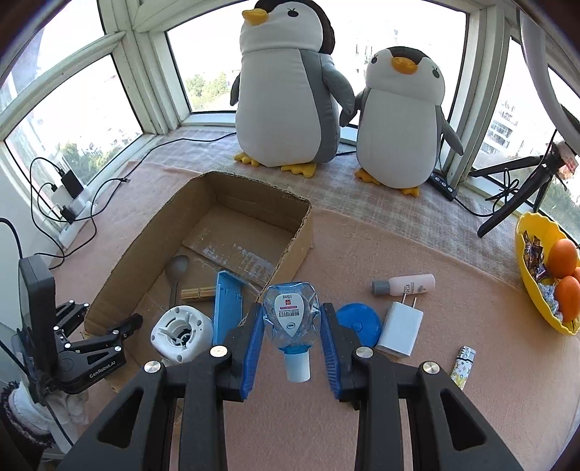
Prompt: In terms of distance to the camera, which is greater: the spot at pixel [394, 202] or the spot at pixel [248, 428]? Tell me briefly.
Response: The spot at pixel [394, 202] is the farther one.

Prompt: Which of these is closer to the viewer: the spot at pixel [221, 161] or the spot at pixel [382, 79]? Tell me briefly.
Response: The spot at pixel [382, 79] is in front.

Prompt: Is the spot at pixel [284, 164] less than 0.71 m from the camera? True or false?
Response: True

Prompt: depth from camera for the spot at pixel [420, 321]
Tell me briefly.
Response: It's about 0.184 m away.

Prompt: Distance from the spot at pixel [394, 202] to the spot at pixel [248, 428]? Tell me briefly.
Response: Roughly 0.335 m.

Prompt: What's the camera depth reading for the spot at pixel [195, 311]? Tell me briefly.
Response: Looks like 0.180 m.

